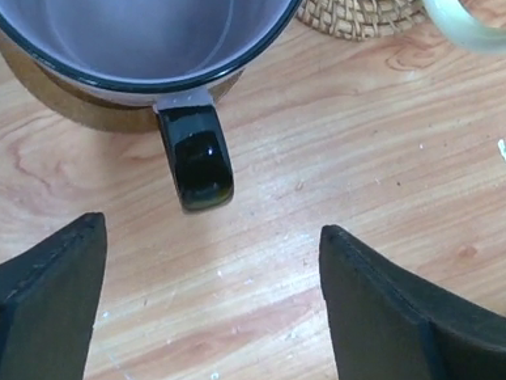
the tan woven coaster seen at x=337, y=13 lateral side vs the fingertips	Right
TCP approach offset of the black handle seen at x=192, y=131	1.1cm
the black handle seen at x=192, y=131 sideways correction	Left by 0.5cm
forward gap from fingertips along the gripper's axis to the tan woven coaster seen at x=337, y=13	11.4cm
